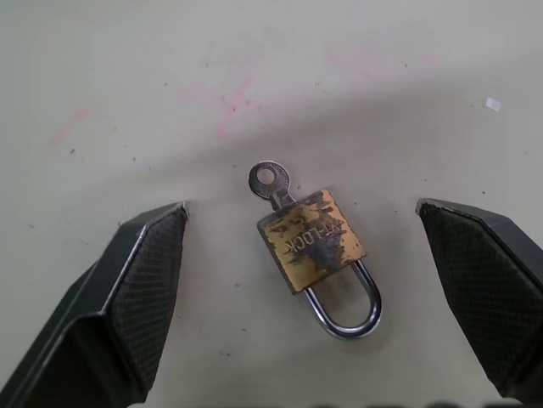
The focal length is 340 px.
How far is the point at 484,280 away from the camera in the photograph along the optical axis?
0.071m

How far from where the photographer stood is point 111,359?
0.061 metres

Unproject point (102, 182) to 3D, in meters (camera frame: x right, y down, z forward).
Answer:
(-0.054, -0.007, 0.108)

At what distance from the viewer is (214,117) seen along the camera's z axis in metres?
0.116

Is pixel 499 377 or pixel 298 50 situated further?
pixel 298 50

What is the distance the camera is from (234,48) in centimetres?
12.2

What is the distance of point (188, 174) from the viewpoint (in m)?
0.110

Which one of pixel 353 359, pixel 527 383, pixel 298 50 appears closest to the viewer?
pixel 527 383

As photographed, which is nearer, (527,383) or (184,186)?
(527,383)

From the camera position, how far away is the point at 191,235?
0.105 meters

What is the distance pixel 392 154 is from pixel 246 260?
61 mm

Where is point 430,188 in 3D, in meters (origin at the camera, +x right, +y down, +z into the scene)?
(0.054, -0.005, 0.111)

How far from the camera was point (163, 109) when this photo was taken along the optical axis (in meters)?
0.115

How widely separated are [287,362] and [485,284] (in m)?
0.055

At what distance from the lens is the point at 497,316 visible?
0.068 meters

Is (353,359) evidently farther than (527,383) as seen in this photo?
Yes

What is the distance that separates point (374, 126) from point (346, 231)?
0.045 m

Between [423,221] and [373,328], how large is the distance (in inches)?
1.32

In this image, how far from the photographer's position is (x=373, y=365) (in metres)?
0.090

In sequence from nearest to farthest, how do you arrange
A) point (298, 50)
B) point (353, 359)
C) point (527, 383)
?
point (527, 383) < point (353, 359) < point (298, 50)

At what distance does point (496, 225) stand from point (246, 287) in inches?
2.60

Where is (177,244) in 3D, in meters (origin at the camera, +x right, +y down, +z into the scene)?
(-0.024, 0.011, 0.088)
